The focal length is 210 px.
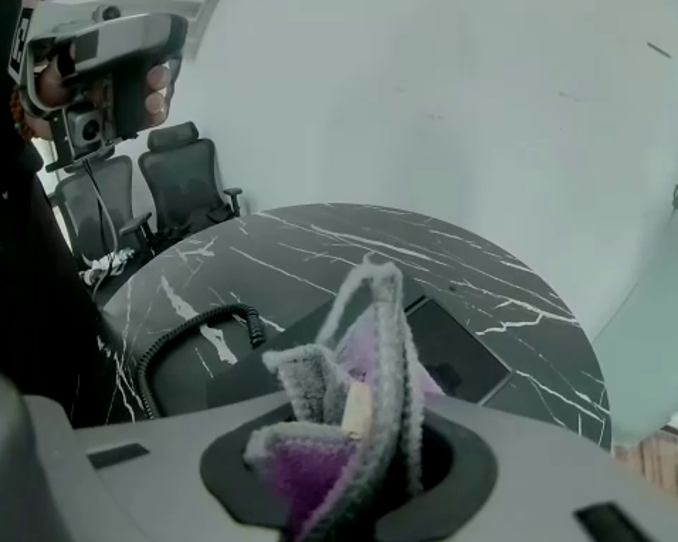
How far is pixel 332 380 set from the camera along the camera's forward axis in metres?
0.083

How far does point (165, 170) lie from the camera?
3.878 feet

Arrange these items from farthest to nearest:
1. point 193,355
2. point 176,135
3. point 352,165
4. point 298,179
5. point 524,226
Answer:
point 176,135 → point 298,179 → point 352,165 → point 524,226 → point 193,355

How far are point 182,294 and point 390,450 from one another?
1.186 ft

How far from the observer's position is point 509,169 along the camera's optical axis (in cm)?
49.6

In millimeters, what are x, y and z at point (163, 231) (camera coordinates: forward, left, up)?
(1167, 1132, 261)

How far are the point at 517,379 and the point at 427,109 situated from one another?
2.475ft

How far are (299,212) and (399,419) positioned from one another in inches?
23.09

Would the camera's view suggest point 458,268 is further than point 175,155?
No

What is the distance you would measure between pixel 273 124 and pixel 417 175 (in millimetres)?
803

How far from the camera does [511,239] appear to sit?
1.871 feet

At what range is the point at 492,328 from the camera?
242mm

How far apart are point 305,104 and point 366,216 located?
2.238 feet

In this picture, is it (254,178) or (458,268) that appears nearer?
(458,268)

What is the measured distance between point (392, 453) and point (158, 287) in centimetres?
42.2

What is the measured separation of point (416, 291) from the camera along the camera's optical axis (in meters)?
0.146

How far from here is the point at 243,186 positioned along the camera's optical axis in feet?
4.378

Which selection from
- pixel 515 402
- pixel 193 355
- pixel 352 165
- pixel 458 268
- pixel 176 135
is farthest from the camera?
pixel 176 135

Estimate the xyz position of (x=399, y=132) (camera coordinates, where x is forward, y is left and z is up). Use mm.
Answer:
(656, -204, 482)

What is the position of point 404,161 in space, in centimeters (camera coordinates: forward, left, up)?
(69.1, -22.9, 39.0)

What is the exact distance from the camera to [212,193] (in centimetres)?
139.3

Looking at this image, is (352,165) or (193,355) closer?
(193,355)

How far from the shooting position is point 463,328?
117 millimetres
